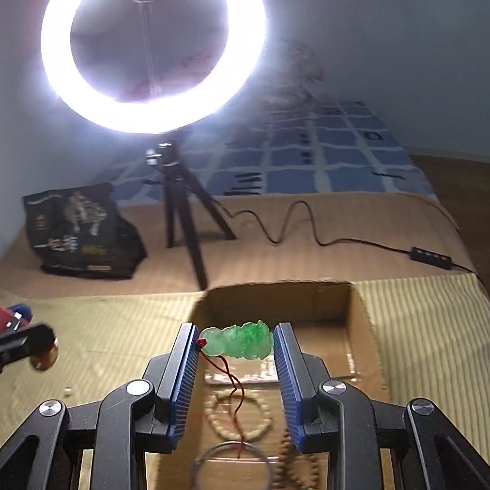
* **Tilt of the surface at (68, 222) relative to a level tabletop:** 77 deg
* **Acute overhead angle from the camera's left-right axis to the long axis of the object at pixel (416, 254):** 32 deg
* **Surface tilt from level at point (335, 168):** 1 deg
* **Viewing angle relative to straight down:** 54 deg
